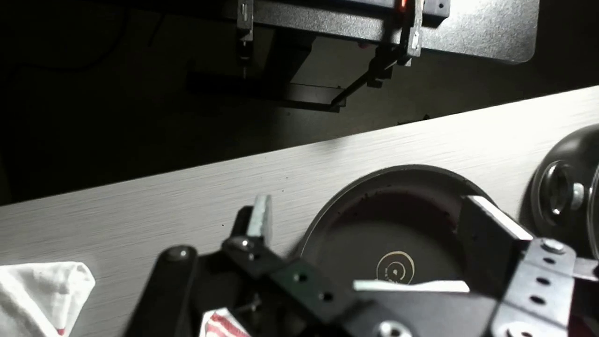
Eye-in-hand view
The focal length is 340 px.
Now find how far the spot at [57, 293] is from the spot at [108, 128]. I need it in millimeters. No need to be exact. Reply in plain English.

The estimated distance from the spot at [57, 293] to the spot at [108, 128] is 939 mm.

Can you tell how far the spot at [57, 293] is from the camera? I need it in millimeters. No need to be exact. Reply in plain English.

The spot at [57, 293] lies at roughly 397 mm from the camera.

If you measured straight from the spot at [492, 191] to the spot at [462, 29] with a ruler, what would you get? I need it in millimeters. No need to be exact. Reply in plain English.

The Euclidean distance from the spot at [492, 191] to the spot at [462, 29] measures 232 mm.

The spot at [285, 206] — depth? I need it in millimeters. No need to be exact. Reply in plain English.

From the viewpoint of this photo, the spot at [285, 206] is 460 mm away.

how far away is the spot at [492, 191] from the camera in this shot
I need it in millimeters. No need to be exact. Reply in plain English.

The distance from the camera to the spot at [492, 191] is 501 mm.

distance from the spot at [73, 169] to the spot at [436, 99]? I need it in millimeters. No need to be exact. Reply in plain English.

The segment joining the spot at [73, 169] and the spot at [436, 99] has a length of 1371 mm.

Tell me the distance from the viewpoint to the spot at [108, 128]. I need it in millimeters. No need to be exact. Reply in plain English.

The distance from the camera to the spot at [108, 128] is 1201 mm.

